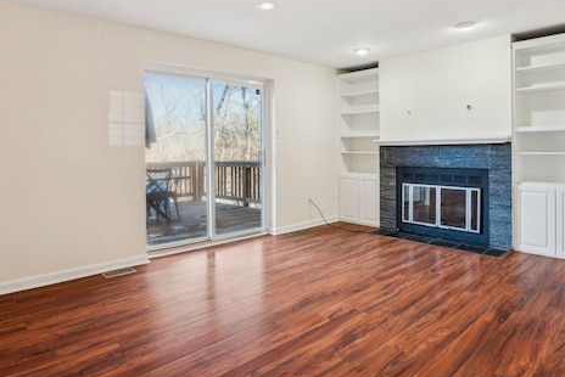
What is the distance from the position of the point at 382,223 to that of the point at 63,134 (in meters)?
4.17

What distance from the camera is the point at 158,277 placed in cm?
339

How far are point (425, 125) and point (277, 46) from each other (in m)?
2.18

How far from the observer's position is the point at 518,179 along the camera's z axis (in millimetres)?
4450

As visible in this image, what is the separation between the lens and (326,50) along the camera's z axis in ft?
15.6

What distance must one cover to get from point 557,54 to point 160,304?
15.8ft

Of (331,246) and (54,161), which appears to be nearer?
(54,161)

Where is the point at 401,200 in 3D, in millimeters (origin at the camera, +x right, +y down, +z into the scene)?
(1603, 148, 5317)

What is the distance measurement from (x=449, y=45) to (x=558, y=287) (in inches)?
114

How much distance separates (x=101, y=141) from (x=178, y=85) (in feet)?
3.81

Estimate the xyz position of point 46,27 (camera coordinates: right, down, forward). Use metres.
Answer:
(-2.03, -1.39, 3.05)

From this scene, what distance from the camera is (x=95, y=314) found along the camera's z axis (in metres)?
2.62

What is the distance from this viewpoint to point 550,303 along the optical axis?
2948 mm

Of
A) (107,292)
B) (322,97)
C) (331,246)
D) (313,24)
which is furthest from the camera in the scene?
(322,97)

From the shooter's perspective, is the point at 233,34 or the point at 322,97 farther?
the point at 322,97

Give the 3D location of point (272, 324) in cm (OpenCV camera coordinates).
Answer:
(-8, 89, 252)

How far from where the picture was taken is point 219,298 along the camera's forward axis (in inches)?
115

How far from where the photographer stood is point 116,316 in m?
2.59

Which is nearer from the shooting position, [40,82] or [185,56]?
[40,82]

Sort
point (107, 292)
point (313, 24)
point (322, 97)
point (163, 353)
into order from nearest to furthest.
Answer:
point (163, 353)
point (107, 292)
point (313, 24)
point (322, 97)

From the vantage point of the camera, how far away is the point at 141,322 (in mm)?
2507

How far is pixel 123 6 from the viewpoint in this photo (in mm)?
3059

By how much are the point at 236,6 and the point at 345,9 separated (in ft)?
3.16
